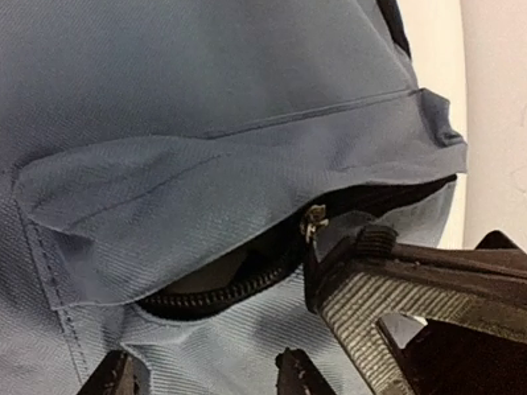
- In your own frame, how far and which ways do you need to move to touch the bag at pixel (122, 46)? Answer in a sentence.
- The arm brings its fingertips to the bag by translating the gripper 0.036 m to the left, 0.046 m up and 0.107 m forward.
